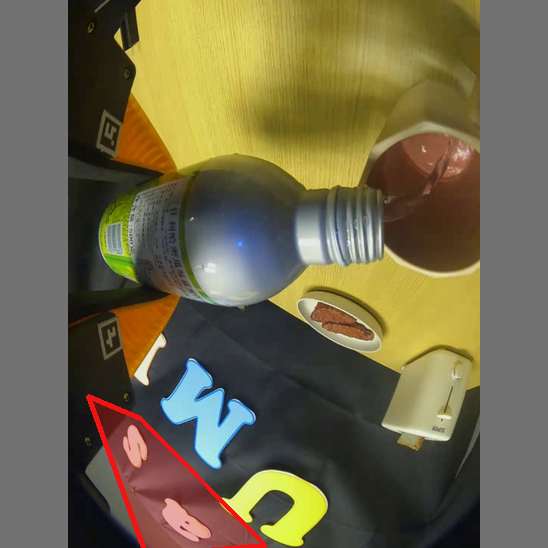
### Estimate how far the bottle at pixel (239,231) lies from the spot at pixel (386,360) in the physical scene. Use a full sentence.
The actual distance between the spot at pixel (386,360) and the bottle at pixel (239,231) is close to 59.8 centimeters.

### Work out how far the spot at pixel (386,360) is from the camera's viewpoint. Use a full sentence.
Measured from the camera, the spot at pixel (386,360) is 51.9 centimeters away.

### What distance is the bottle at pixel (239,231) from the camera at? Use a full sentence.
As far as I can tell, the bottle at pixel (239,231) is 7.3 centimeters from the camera.

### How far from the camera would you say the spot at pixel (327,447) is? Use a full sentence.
Seen from the camera, the spot at pixel (327,447) lies at a depth of 56.7 centimeters.

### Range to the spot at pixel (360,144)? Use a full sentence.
The spot at pixel (360,144) has a depth from the camera of 18.8 centimeters.

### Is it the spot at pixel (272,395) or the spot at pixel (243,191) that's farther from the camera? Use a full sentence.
Between the spot at pixel (272,395) and the spot at pixel (243,191), the greater distance from the camera belongs to the spot at pixel (272,395).

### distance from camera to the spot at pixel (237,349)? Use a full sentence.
In camera coordinates, the spot at pixel (237,349) has a depth of 73.2 centimeters.

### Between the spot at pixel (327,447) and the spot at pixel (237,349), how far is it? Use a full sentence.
The distance of the spot at pixel (237,349) from the spot at pixel (327,447) is about 43.8 centimeters.

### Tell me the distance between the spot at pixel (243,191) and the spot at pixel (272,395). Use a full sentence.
The Euclidean distance from the spot at pixel (243,191) to the spot at pixel (272,395) measures 70.2 centimeters.

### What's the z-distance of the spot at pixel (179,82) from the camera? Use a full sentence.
From the lens, the spot at pixel (179,82) is about 24.2 centimeters away.

